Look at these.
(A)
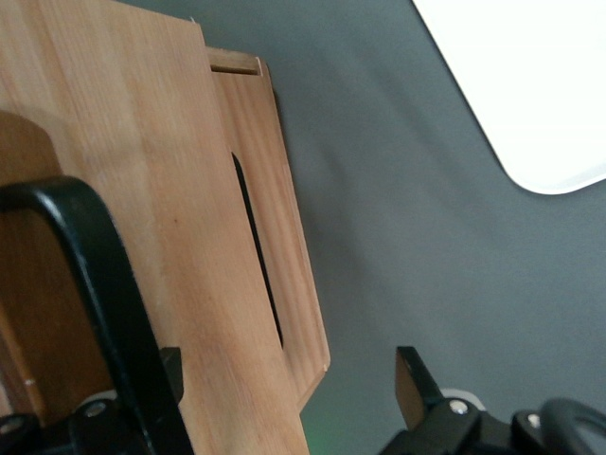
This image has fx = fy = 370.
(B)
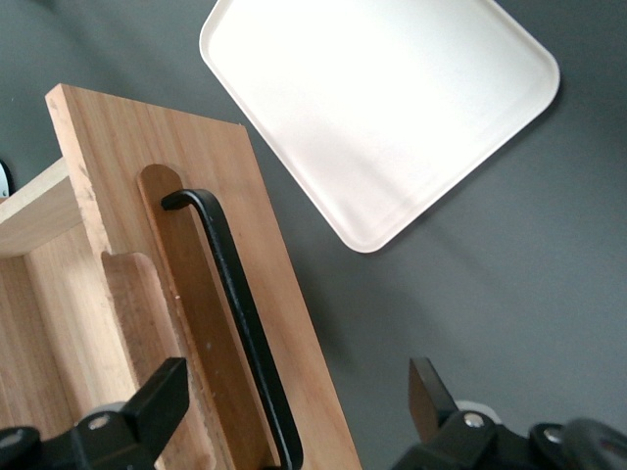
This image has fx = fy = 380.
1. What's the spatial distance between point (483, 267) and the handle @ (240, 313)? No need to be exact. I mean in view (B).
The distance is about 30 cm.
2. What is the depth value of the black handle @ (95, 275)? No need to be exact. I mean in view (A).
About 9 cm from the camera.
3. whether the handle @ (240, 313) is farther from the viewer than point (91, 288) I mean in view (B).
no
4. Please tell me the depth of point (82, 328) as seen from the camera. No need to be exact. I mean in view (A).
Close to 13 cm.
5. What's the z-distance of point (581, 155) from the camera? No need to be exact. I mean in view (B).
Roughly 34 cm from the viewpoint.
